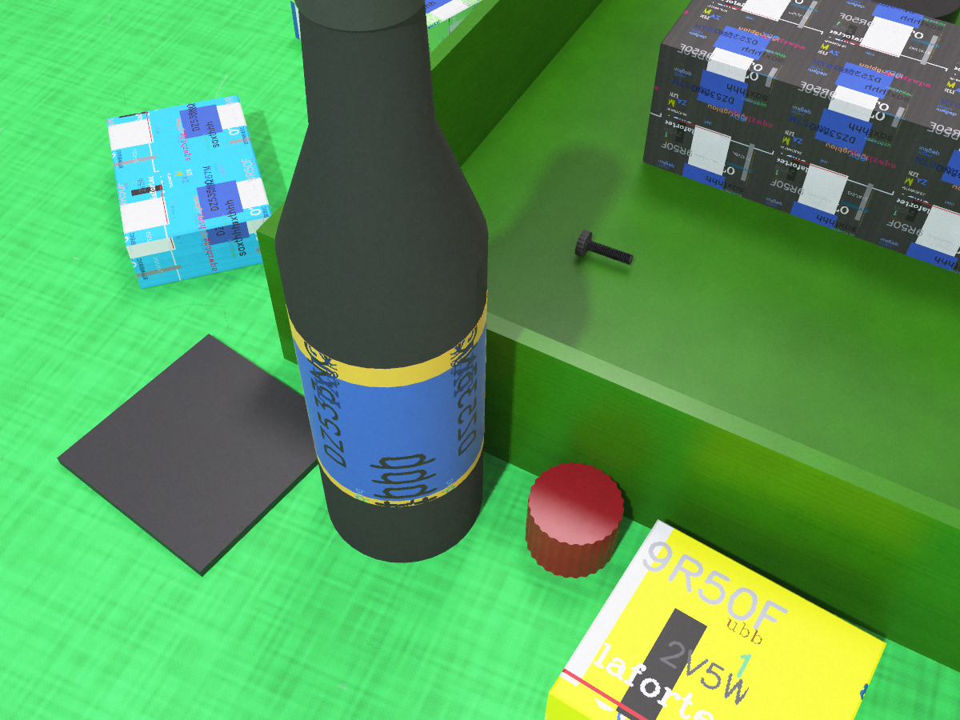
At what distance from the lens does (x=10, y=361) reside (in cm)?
44.1

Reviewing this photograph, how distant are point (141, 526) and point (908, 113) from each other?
0.349 m

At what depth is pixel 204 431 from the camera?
41.4cm

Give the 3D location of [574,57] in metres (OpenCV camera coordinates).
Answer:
(0.052, -0.166, 0.574)

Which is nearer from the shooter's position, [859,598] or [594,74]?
[859,598]

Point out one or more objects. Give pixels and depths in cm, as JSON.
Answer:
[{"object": "box", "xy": [188, 190], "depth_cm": 46.6}, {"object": "bolt", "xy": [600, 249], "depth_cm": 47.1}]

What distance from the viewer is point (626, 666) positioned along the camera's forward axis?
32.9 centimetres

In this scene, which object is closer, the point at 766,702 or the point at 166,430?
the point at 766,702

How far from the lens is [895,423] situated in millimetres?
421

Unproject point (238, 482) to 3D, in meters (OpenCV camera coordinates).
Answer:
(-0.092, 0.047, 0.400)

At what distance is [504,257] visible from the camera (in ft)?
1.567

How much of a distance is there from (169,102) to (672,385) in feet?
1.009

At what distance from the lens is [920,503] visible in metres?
0.314

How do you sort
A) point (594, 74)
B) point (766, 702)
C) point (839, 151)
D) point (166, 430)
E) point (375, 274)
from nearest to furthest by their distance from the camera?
point (375, 274), point (766, 702), point (166, 430), point (839, 151), point (594, 74)

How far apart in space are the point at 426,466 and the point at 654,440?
0.257ft

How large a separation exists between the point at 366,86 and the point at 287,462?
203mm

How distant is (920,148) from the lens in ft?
1.435

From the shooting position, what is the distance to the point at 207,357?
43.8cm
